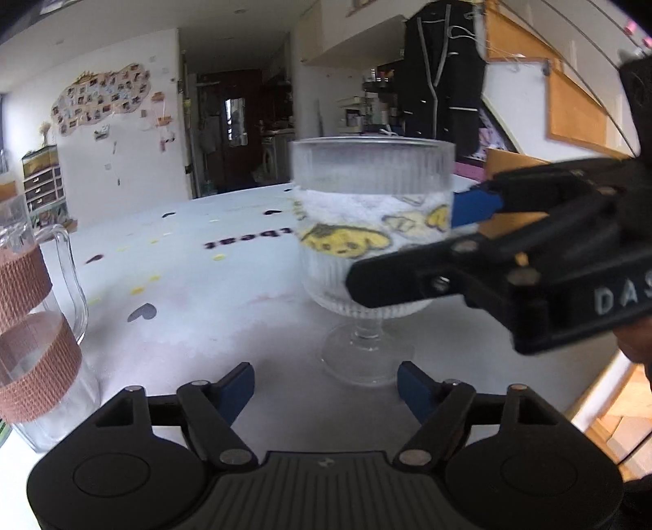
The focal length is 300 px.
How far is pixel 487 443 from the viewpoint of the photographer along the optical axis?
5.9cm

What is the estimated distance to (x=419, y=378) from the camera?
0.12 m

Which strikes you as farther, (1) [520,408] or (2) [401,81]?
(2) [401,81]

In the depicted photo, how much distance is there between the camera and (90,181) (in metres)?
1.86

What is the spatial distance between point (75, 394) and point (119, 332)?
0.317 feet

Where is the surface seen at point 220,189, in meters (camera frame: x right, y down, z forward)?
(-1.579, -1.629, 4.228)

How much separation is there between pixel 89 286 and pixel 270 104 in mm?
4709

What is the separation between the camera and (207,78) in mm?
3329

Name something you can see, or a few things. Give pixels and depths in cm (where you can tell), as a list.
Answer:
- white table (196,326): 21.5 cm
- mug (33,326)
- ribbed glass footed cup (367,228)

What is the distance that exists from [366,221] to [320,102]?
2654mm

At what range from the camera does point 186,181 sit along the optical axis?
2.27 meters

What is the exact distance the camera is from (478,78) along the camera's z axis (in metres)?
0.73

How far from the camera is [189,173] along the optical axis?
2.31 metres

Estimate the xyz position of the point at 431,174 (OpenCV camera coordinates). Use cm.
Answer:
(4.1, -4.7, 10.4)

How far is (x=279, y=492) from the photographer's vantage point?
0.05 metres

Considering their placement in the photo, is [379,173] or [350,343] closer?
[379,173]

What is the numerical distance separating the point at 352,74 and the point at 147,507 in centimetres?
292.5

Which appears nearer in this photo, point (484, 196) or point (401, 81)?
point (484, 196)
